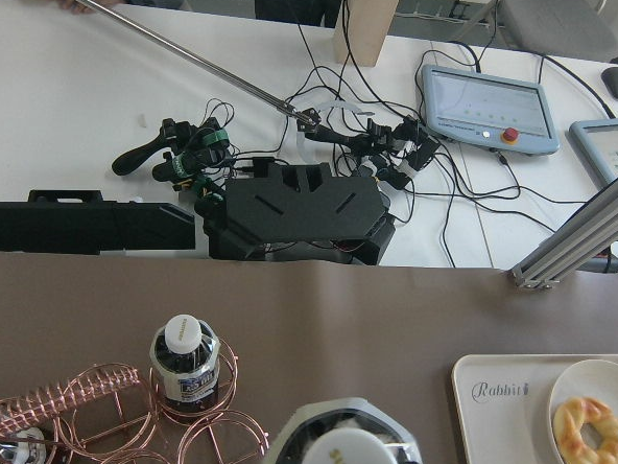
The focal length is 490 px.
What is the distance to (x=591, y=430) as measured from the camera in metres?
0.661

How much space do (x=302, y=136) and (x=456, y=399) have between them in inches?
21.38

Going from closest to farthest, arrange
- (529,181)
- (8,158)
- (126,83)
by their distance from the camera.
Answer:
(8,158) → (126,83) → (529,181)

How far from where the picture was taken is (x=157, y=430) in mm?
570

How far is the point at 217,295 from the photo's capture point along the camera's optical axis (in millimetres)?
676

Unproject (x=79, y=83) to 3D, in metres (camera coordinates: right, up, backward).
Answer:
(-0.431, 0.280, -0.915)

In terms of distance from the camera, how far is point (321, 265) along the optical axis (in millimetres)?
732

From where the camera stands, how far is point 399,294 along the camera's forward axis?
2.397ft

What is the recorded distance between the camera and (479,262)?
3.014 ft

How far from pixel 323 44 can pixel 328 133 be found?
0.330m

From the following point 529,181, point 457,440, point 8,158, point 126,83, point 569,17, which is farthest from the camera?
point 569,17

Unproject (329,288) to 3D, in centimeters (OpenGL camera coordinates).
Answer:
(3.0, -8.4, -71.4)

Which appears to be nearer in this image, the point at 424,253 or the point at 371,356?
the point at 371,356

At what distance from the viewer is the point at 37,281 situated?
2.099 ft

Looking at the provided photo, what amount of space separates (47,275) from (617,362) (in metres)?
0.829

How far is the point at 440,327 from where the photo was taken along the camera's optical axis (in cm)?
71.2

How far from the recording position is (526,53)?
1231 mm

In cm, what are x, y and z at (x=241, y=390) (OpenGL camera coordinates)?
(-8.5, -19.9, -61.3)

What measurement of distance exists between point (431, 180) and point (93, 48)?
0.734 meters

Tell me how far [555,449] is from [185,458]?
47.4 cm

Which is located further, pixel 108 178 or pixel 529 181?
pixel 529 181

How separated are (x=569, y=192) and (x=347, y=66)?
559 mm

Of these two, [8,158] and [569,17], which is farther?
[569,17]
